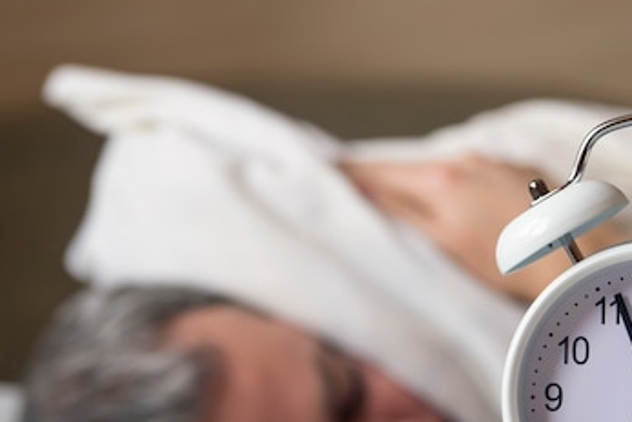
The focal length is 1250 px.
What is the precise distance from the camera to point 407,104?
2311 millimetres

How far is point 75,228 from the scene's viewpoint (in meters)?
2.11

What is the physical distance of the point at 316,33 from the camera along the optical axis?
2.28 meters

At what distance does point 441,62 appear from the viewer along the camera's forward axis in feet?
7.69

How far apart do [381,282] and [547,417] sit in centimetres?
83

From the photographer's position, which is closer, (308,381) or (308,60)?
(308,381)

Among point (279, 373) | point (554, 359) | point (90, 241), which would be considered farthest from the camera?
point (90, 241)

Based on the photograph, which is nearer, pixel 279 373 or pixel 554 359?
pixel 554 359

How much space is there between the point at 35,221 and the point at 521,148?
0.84 metres

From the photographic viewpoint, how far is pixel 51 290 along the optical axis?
2.10 meters

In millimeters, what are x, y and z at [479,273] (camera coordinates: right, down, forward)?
(192, 74, 1452)

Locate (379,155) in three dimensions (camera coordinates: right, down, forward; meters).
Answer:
(0.09, -0.08, 1.70)

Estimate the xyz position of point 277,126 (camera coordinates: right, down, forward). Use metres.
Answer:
(-0.05, -0.11, 1.62)

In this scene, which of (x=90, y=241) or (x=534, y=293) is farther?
(x=90, y=241)

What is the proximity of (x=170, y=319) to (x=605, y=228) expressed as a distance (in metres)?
0.49

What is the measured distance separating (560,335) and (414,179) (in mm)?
957

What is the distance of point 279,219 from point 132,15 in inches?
31.5

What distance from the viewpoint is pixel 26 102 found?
2.08m

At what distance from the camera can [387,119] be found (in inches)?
90.2

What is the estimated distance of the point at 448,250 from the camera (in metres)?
1.47

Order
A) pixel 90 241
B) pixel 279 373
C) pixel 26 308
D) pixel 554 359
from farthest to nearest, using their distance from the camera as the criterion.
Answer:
pixel 26 308, pixel 90 241, pixel 279 373, pixel 554 359

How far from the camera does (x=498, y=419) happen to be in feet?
4.50

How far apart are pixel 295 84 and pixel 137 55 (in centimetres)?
29
